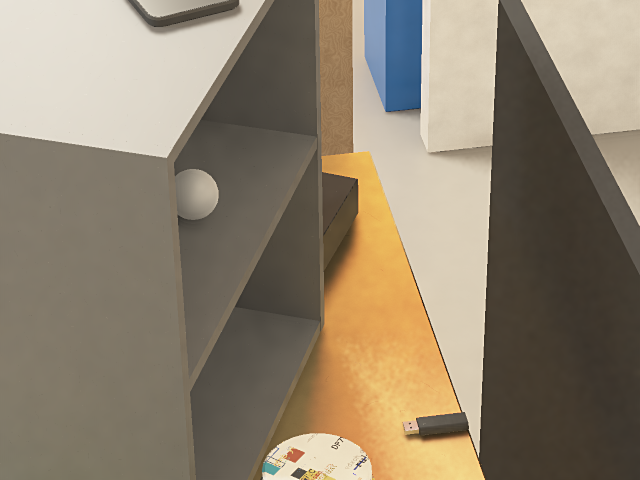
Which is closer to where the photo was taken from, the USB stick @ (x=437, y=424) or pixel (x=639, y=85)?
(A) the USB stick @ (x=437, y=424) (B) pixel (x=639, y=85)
A
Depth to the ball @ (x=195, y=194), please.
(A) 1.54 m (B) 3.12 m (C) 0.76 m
A
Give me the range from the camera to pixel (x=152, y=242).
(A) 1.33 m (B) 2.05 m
A
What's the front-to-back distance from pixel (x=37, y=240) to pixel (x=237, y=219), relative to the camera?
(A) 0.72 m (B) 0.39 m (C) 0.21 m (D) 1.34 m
C
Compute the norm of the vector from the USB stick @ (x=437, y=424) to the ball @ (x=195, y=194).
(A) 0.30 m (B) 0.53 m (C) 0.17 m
A
